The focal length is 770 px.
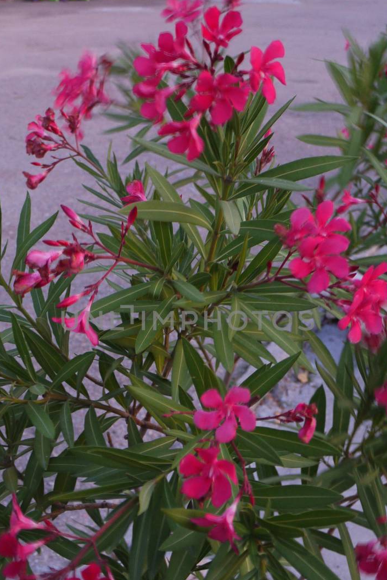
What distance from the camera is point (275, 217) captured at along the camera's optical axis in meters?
1.22

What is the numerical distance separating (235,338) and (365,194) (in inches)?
82.2

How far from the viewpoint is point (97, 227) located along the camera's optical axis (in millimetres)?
4448

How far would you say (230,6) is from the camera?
1075mm

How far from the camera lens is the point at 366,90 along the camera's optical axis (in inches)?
33.7

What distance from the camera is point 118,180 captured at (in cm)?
143

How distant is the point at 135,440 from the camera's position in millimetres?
1267

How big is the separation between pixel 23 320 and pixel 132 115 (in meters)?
0.40

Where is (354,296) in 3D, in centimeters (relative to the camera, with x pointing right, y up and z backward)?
(22, -1, -104)

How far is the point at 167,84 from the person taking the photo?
1114mm

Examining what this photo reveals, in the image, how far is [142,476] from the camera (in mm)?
1037

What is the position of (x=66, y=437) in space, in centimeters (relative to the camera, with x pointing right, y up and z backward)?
(-20, -23, -120)

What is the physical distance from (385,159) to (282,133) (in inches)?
220

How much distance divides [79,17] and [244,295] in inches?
521

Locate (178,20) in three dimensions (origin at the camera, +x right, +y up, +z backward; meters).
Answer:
(-0.02, 0.36, -1.04)

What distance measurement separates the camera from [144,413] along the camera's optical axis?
2.29 meters

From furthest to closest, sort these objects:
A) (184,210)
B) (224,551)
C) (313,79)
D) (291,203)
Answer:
(313,79) > (291,203) > (184,210) > (224,551)

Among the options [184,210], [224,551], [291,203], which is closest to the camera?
[224,551]

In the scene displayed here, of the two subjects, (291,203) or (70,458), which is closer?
(70,458)

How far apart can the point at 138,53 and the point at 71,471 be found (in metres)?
0.63

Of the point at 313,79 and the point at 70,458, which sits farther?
the point at 313,79

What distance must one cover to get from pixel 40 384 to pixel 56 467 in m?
0.14
